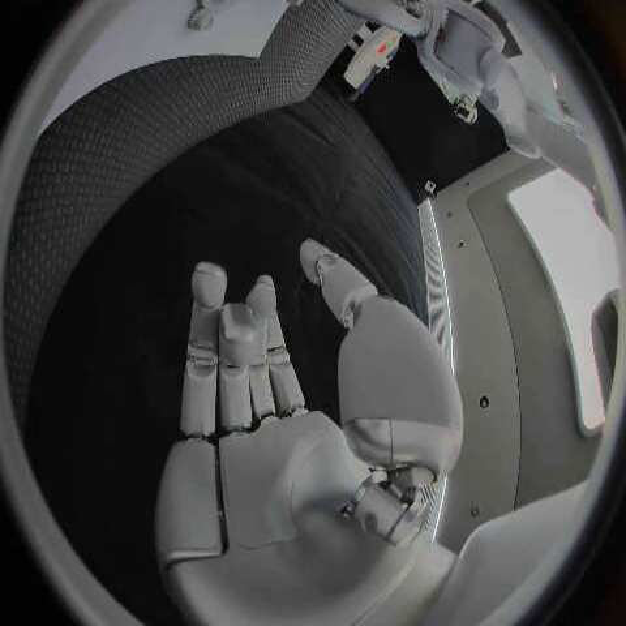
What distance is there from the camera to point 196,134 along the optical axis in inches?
7.65

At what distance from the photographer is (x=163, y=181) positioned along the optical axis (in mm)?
190
